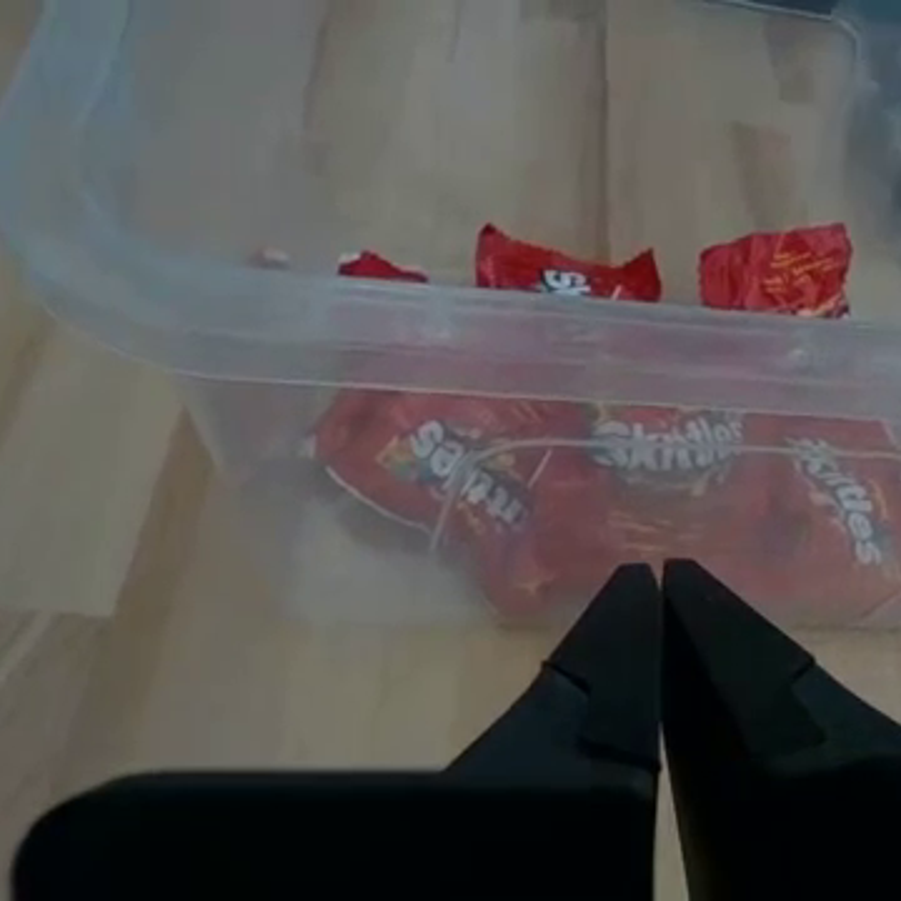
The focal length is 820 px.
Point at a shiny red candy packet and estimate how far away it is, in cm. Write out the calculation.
Position in the image: (769, 274)
Edge pixels: (699, 271), (847, 271)
Apparent size = 847 - 699 = 148 px
Physical size ~ 5.4 cm
Distance from the camera = focal length * physical size / apparent size = 820 * 5.4 / 148 = 29.9 cm
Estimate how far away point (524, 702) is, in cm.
6.8
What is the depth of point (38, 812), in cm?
19.0
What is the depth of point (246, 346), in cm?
12.5
